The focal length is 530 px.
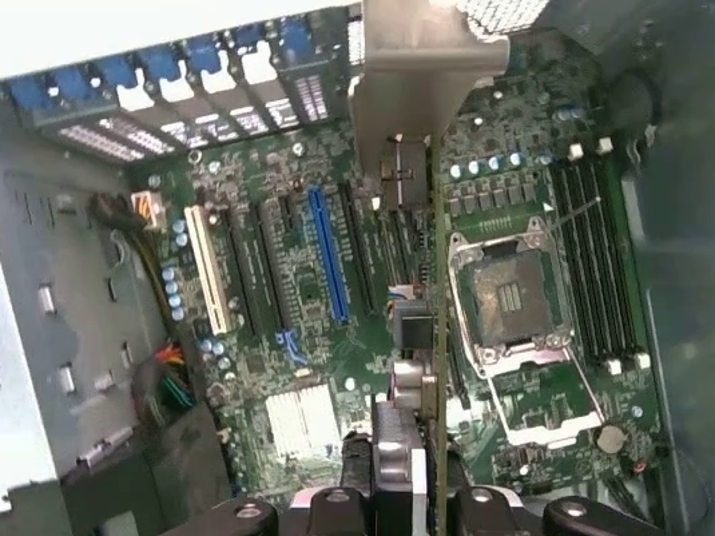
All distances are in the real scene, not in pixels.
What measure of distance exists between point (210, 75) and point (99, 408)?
17.4cm

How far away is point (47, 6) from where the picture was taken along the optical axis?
21.1cm

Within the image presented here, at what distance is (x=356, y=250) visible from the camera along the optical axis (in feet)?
1.164

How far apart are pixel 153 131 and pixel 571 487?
36.2cm

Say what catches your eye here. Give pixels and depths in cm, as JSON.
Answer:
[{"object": "motherboard", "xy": [282, 304], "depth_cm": 35.6}]

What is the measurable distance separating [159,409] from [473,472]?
0.703 feet

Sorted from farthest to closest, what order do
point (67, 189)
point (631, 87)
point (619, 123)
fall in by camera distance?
point (619, 123) → point (631, 87) → point (67, 189)

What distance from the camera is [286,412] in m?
0.358

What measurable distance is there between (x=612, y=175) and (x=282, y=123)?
0.225m

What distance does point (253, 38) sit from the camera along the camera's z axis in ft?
0.813

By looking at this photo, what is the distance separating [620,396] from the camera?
36.0 centimetres

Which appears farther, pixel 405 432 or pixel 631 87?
pixel 631 87

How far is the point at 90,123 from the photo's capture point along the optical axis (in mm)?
270

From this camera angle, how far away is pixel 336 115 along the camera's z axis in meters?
0.351

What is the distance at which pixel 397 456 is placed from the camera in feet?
0.383

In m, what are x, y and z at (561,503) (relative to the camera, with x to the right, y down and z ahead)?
(0.040, 0.046, 0.099)

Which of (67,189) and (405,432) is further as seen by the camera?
(67,189)

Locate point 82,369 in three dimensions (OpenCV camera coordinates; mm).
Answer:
(-135, 50, 260)
